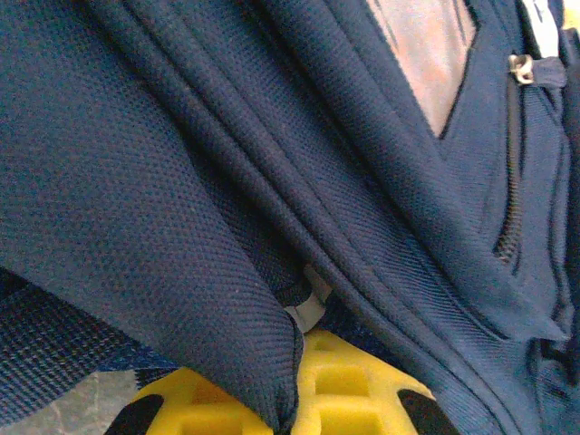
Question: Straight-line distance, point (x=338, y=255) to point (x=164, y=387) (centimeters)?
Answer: 4.6cm

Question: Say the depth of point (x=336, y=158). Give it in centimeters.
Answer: 8.6cm

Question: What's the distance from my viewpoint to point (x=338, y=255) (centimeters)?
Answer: 8.4cm

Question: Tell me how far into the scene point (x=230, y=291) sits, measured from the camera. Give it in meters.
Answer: 0.060m

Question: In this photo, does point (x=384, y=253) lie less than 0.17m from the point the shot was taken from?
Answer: Yep

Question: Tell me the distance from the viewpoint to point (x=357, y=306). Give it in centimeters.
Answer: 8.9cm

